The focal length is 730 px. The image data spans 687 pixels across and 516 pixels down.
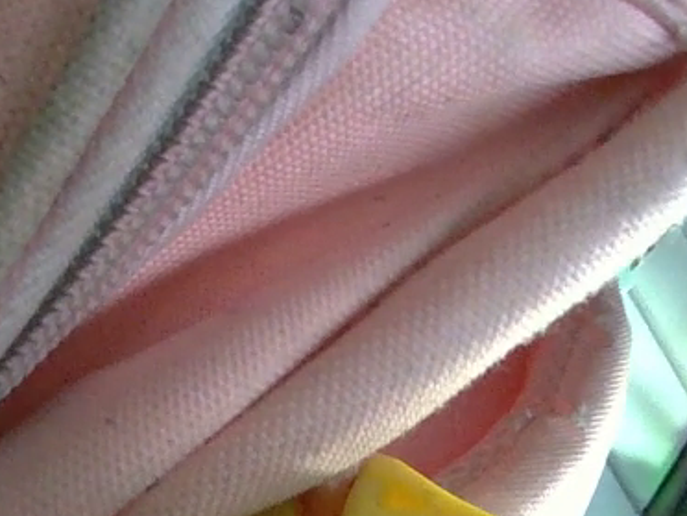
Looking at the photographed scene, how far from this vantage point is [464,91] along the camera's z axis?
71 mm

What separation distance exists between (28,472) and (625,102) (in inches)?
2.64

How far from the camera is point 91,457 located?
2.56 inches

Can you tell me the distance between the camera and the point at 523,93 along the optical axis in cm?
7.3

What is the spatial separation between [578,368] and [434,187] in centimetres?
5.9

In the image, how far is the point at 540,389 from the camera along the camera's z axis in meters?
0.118

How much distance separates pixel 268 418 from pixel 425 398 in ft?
0.049

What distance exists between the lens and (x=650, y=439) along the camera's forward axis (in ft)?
1.401

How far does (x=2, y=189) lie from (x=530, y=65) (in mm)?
51

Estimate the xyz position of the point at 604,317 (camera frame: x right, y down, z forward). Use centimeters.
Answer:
(4.3, 1.0, 12.4)

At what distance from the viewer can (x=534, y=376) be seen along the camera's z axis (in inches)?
4.70

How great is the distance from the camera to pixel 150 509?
6.7 cm

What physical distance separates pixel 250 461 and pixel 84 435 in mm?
15

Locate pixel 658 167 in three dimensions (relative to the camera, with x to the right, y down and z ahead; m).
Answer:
(0.030, -0.009, 0.071)

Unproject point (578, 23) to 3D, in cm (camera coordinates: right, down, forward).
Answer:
(2.2, -2.2, 7.1)

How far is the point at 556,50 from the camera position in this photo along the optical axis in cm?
7.2

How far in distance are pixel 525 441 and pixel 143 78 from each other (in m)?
0.080

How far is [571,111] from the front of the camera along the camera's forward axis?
7.5 cm
